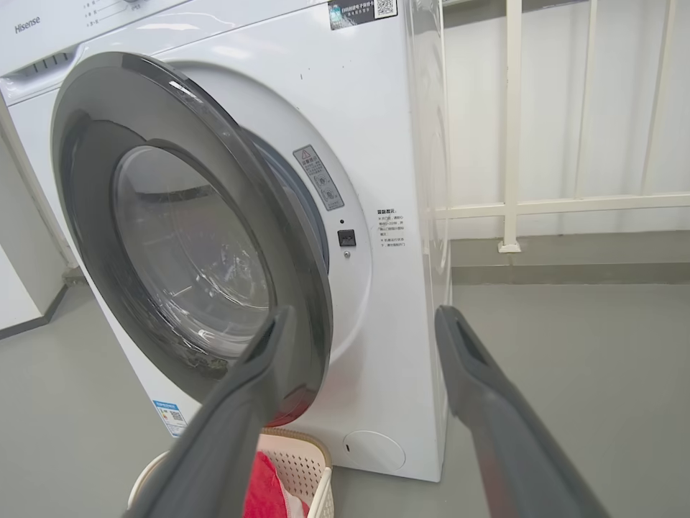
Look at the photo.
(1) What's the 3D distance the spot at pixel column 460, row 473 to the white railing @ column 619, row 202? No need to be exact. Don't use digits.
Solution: Ninety-four centimetres
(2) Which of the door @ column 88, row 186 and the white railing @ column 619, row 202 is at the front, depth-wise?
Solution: The door
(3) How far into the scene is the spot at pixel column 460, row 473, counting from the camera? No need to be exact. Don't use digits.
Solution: Fifty-nine centimetres
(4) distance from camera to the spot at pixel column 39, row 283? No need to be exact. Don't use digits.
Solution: One hundred forty-five centimetres
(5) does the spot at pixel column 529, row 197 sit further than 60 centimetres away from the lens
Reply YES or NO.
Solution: YES
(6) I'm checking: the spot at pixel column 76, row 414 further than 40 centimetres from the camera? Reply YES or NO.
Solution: YES
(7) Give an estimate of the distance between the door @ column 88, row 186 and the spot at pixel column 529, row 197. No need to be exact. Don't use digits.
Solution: One hundred fifteen centimetres
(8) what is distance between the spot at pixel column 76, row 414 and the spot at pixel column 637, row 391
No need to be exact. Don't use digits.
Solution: One hundred thirty-one centimetres
